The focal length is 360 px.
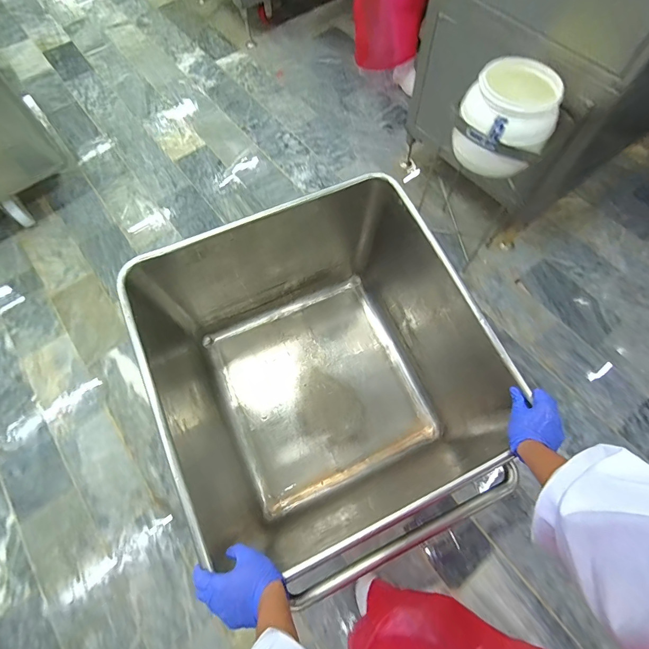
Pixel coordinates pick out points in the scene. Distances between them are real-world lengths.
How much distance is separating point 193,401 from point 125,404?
66.8 cm

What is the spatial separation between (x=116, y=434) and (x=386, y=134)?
1971mm

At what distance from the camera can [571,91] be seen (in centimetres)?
105.5

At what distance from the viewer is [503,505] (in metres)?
1.203

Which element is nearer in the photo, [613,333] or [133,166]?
[613,333]

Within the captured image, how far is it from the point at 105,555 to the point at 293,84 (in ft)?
8.331

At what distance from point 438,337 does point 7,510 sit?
1.571m

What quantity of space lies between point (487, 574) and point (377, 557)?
0.759 meters

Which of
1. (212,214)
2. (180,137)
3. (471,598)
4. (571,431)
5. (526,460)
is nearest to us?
(526,460)

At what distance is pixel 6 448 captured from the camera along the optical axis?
1353 mm

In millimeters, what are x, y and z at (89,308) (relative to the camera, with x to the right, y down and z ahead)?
(-1051, -70, 1596)

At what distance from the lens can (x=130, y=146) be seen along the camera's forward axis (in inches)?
79.62

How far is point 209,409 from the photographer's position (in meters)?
1.034

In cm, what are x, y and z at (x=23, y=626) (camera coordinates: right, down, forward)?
(-94.5, 94.8, 112.2)

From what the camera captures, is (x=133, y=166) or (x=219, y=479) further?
(x=133, y=166)

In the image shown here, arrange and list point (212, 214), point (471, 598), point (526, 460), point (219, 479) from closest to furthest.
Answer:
point (526, 460), point (219, 479), point (471, 598), point (212, 214)

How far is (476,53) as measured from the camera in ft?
4.084

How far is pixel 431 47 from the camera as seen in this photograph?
1369 mm

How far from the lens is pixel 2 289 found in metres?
1.664

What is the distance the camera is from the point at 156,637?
1102 millimetres

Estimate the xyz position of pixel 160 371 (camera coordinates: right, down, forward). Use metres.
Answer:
(-0.335, 0.095, 0.728)

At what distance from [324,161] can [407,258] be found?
4.146 ft

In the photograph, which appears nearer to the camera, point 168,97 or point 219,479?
point 219,479
